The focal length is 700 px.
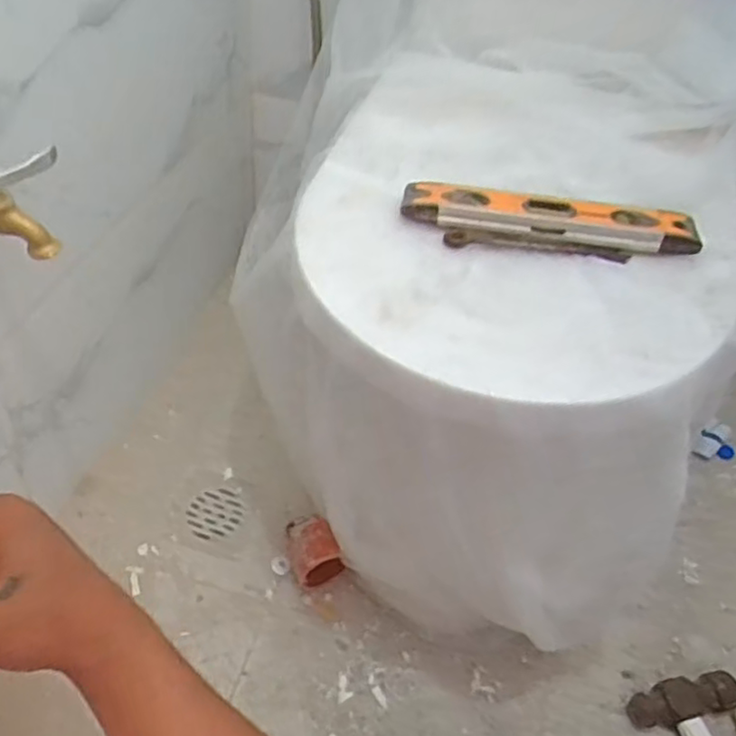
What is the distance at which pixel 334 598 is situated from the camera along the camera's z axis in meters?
0.77

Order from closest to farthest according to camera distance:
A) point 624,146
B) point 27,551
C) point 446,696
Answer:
1. point 27,551
2. point 624,146
3. point 446,696

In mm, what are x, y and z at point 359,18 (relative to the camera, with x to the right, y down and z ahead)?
(-8, -340, 685)

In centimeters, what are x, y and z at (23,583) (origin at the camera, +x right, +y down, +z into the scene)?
(-17.0, 10.7, 34.8)

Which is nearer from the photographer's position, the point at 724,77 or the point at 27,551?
the point at 27,551

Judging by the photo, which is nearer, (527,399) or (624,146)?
(527,399)

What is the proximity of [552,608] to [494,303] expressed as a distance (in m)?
0.29

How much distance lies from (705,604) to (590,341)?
1.629ft

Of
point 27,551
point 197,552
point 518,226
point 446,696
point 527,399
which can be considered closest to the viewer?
point 27,551

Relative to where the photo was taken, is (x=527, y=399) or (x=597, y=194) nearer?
(x=527, y=399)

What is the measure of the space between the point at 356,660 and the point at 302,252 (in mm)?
441

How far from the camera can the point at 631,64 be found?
25.54 inches

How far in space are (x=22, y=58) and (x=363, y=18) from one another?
31.3 cm

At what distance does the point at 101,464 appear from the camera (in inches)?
33.28

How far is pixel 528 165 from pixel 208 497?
527 millimetres

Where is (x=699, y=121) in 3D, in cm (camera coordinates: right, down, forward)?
(29.0, -21.6, 61.6)

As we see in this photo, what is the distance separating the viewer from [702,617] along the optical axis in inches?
31.52

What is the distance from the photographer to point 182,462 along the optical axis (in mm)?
875

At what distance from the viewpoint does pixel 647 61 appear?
25.38 inches

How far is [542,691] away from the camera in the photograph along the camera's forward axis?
2.376 ft

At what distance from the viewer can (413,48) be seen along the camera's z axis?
681 millimetres

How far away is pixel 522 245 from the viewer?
0.53 meters

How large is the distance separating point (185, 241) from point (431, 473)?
58.6cm
